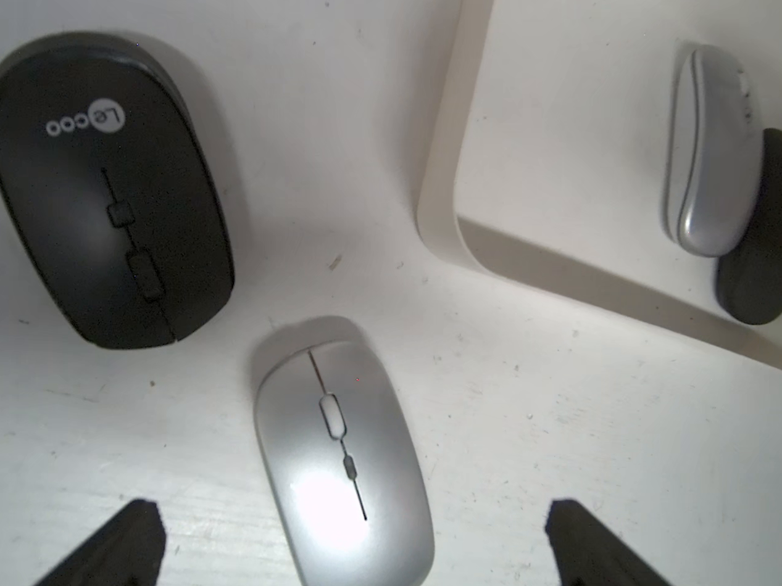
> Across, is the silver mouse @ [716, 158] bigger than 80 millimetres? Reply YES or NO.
NO
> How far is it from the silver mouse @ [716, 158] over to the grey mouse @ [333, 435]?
That's roughly 239 millimetres.
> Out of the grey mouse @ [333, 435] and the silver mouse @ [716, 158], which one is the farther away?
The more distant is the silver mouse.
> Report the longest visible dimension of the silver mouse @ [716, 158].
Approximately 110 millimetres.
